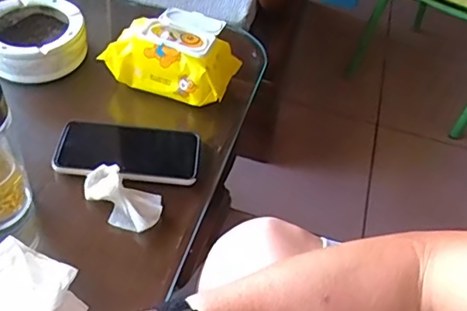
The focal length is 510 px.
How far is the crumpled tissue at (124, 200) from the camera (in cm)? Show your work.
Edges: (86, 176), (155, 224)
True size ≈ 9.1 cm
Size in the image = √((155 - 86)² + (224 - 176)²) = 84 px
Distance = focal length · true size / size in the image = 510 · 9.1 / 84 = 55.2 cm
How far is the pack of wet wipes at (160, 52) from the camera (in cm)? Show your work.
Edges: (118, 36), (237, 72)
True size ≈ 17.1 cm
Size in the image = √((237 - 118)² + (72 - 36)²) = 124 px
Distance = focal length · true size / size in the image = 510 · 17.1 / 124 = 70.3 cm
